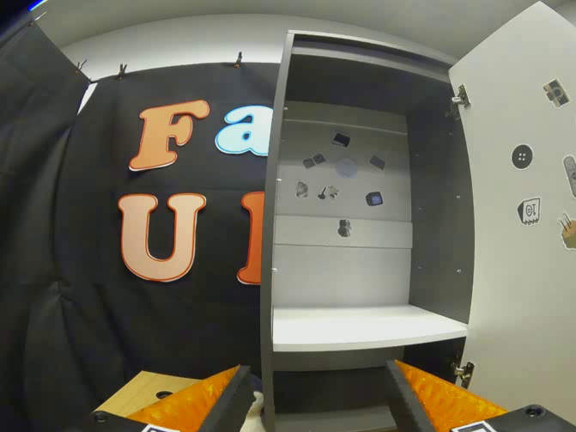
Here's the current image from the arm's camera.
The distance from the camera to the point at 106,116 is 85.6 centimeters.
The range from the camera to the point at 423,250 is 57.3 centimeters.
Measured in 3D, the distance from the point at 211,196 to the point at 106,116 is 64.9 centimeters.
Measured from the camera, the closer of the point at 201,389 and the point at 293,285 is the point at 201,389.
